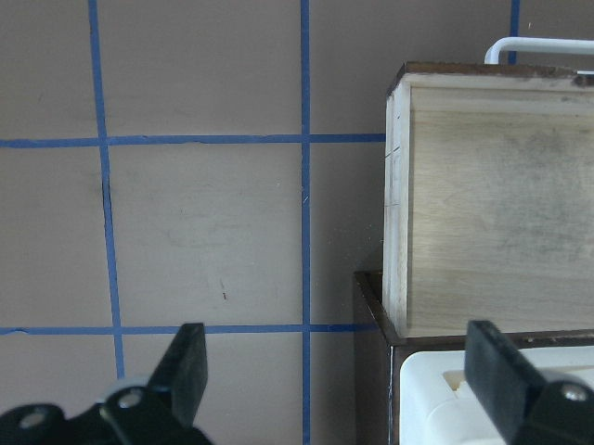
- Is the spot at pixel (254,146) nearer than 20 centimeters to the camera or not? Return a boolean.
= False
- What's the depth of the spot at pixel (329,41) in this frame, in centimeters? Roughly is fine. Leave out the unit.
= 50
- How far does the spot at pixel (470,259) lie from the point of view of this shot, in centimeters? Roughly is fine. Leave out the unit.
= 41
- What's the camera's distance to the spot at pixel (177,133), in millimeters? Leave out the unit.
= 508
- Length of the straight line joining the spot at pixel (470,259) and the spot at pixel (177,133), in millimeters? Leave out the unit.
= 349
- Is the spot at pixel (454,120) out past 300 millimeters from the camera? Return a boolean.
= True
